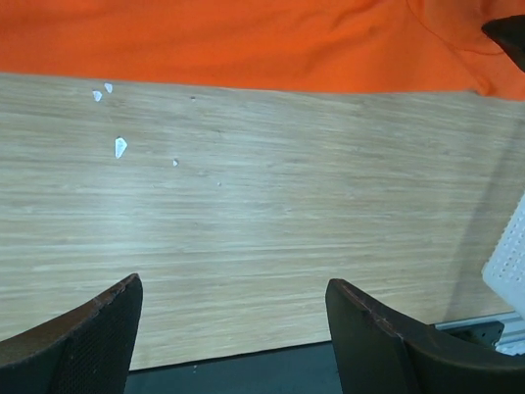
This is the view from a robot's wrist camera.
1. In the direction the gripper is pointing, how far off is the t-shirt near (339, 46), in inches?
For the fingertips to be even with the t-shirt near (339, 46), the arm must advance 10.6 in.
2. State whether the t-shirt near (339, 46) appears left or right of the gripper.
With respect to the fingers, the t-shirt near (339, 46) is located on the right.
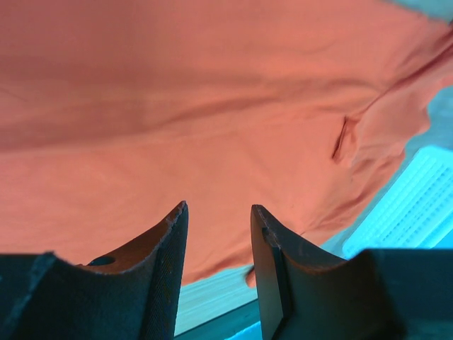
3. In the direction the gripper is pointing, how far off is the t-shirt near (142, 106), in inches?
For the fingertips to be even with the t-shirt near (142, 106), the arm must advance 2.3 in.
4. State whether the t-shirt near (142, 106) appears left or right of the gripper.
With respect to the fingers, the t-shirt near (142, 106) is located on the left.
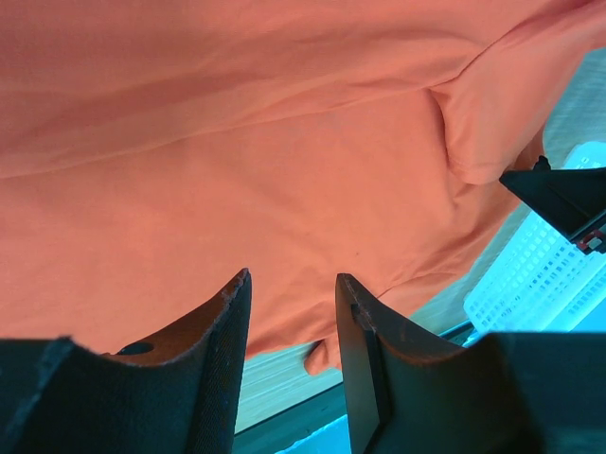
5. In the direction the gripper is pointing, how far off is the t-shirt near (190, 142), in inches?
For the fingertips to be even with the t-shirt near (190, 142), the arm must advance 2.5 in.
6. State whether the t-shirt near (190, 142) appears left or right of the gripper.
With respect to the fingers, the t-shirt near (190, 142) is located on the left.
